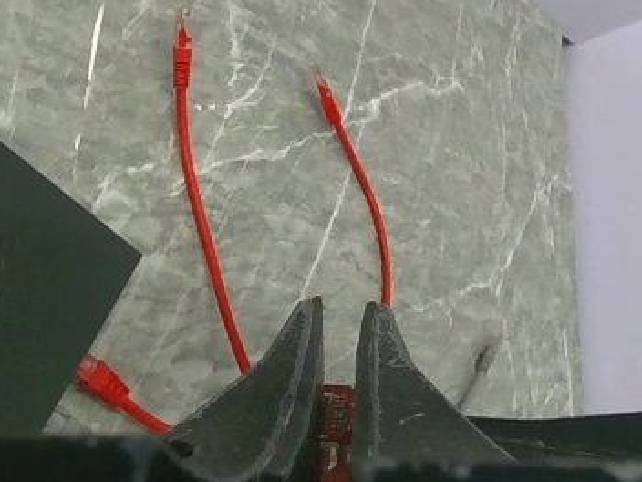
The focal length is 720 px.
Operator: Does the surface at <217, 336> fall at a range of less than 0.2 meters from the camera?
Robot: No.
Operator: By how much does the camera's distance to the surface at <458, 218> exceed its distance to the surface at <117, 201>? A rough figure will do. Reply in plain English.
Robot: Just about 0.25 meters.
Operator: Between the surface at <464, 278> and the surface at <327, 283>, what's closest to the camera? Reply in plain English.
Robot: That's the surface at <327, 283>.
